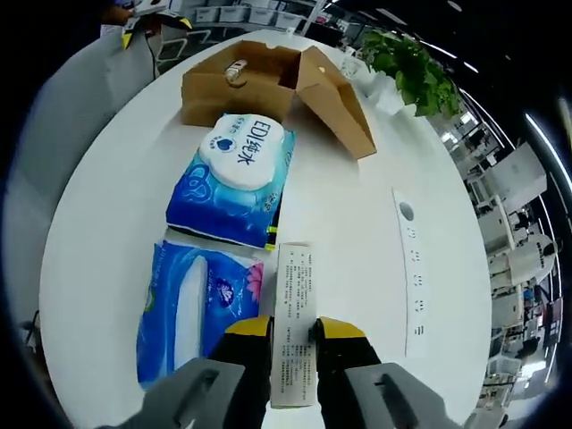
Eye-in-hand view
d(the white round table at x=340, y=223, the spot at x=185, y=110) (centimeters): 27.7
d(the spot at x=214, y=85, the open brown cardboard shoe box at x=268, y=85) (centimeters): 7.0
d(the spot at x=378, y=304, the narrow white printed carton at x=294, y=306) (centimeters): 15.9
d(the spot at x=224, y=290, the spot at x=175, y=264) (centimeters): 3.9
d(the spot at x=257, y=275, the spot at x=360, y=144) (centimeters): 23.8
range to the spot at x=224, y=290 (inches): 4.7
